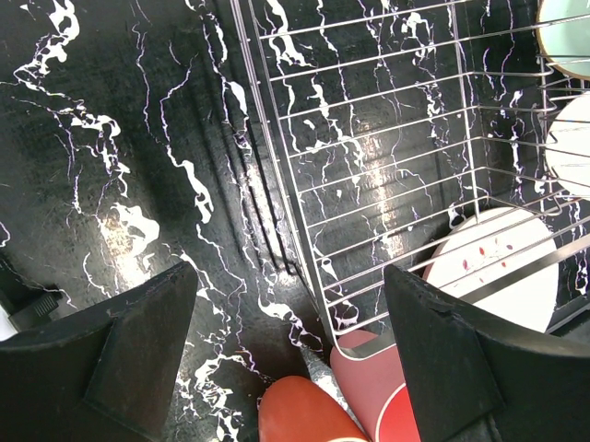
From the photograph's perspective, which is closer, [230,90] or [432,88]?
[230,90]

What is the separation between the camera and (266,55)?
0.960 feet

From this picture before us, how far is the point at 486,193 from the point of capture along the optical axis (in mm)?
397

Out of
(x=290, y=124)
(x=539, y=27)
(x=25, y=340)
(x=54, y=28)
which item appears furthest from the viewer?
(x=539, y=27)

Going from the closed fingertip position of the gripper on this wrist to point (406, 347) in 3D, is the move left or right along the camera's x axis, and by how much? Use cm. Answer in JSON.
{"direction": "right", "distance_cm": 4.0}

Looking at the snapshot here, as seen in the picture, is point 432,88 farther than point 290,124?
Yes

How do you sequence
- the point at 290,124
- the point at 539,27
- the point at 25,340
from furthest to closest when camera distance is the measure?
the point at 539,27 → the point at 290,124 → the point at 25,340

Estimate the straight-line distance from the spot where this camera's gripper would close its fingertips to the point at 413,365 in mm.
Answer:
58

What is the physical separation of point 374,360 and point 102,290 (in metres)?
0.225

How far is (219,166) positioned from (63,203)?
117 mm

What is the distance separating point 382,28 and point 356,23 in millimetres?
26

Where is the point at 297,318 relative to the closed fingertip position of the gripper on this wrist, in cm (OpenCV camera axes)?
(0.3, 6.9, 19.1)

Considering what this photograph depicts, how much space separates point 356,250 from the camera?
350 millimetres

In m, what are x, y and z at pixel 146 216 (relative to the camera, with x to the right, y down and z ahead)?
(-0.117, -0.006, 0.279)

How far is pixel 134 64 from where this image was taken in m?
0.259

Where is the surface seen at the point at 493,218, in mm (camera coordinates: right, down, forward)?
(203, -6, 368)

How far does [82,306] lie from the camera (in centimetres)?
27.4

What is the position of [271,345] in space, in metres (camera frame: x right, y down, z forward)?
(-0.023, 0.114, 0.335)

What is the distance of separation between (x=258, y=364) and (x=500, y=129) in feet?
1.155

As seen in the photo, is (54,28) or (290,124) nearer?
(54,28)

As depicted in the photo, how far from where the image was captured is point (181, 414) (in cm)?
31.6

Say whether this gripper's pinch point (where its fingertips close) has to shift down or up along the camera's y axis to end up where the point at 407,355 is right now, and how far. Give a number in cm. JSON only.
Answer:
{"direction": "down", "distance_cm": 2.6}

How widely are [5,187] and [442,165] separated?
37.5 centimetres

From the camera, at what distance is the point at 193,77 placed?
10.79 inches

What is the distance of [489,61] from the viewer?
0.369 metres

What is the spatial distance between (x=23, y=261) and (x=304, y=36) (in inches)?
10.91

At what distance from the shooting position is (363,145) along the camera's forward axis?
1.096 ft
